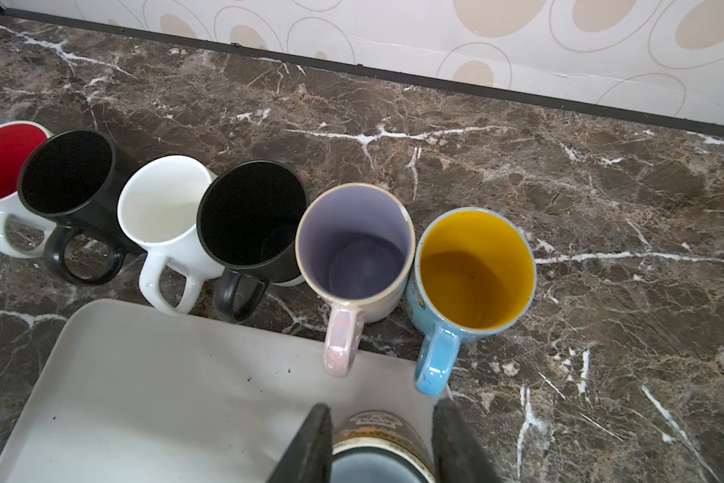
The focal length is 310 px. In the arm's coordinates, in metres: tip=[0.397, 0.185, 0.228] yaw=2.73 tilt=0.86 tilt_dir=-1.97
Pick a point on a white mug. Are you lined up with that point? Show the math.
White mug: at (162, 193)
Going straight down, the gripper lands at: (383, 391)
Error right in the picture ≈ -0.210 m
Error up in the picture ≈ 0.167 m
Picture right, in the arm's axes = (cos(yaw), sin(yaw)) = (cos(2.73), sin(2.73)) = (-0.916, 0.400)
Picture up, in the arm's axes = (-sin(yaw), cos(yaw)) = (-0.400, -0.916)
Move = error right × picture right + error up × picture up = -0.210 × (-0.916, 0.400) + 0.167 × (-0.400, -0.916) = (0.126, -0.237) m
Target = tip + move = (0.397, 0.185) + (0.126, -0.237) = (0.523, -0.052) m
Distance to move = √(0.126² + (-0.237)²) = 0.268 m
Lined up (within 0.02 m)? 0.268 ≥ 0.02, so no
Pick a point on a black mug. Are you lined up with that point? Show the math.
Black mug: at (76, 171)
Going straight down, the gripper lands at: (383, 391)
Error right in the picture ≈ -0.300 m
Error up in the picture ≈ 0.189 m
Picture right, in the arm's axes = (cos(yaw), sin(yaw)) = (cos(2.73), sin(2.73)) = (-0.916, 0.400)
Picture up, in the arm's axes = (-sin(yaw), cos(yaw)) = (-0.400, -0.916)
Move = error right × picture right + error up × picture up = -0.300 × (-0.916, 0.400) + 0.189 × (-0.400, -0.916) = (0.199, -0.293) m
Target = tip + move = (0.397, 0.185) + (0.199, -0.293) = (0.596, -0.108) m
Distance to move = √(0.199² + (-0.293)²) = 0.354 m
Lined up (within 0.02 m)? 0.354 ≥ 0.02, so no
